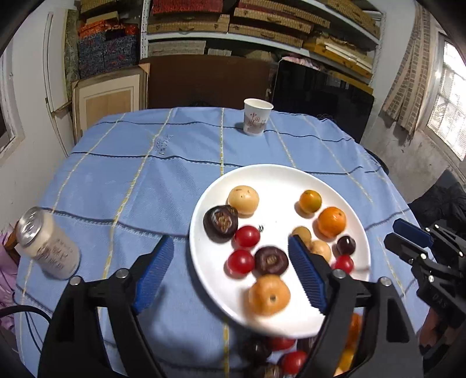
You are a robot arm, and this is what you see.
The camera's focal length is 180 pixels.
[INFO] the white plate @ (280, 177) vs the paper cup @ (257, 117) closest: white plate
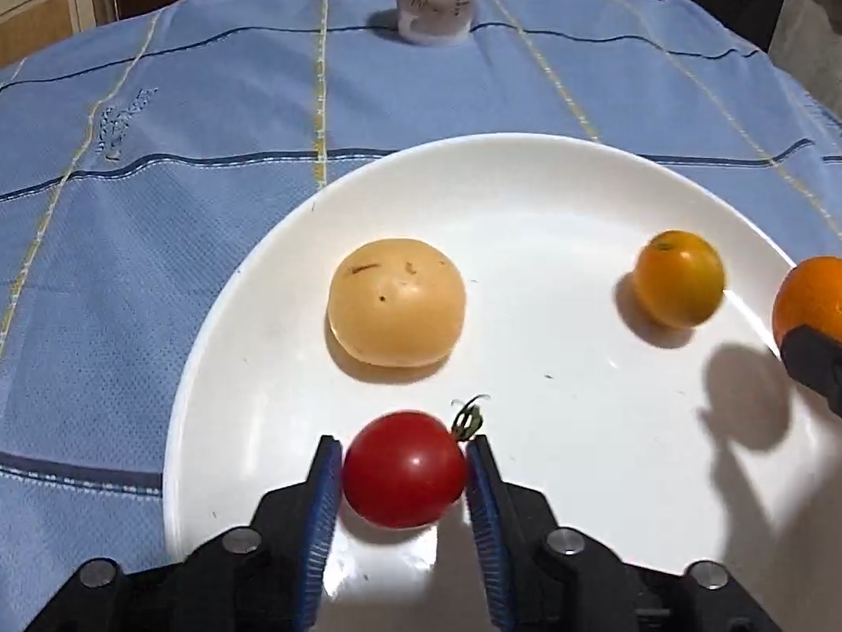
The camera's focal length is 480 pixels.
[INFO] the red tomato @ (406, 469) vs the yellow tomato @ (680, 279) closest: red tomato
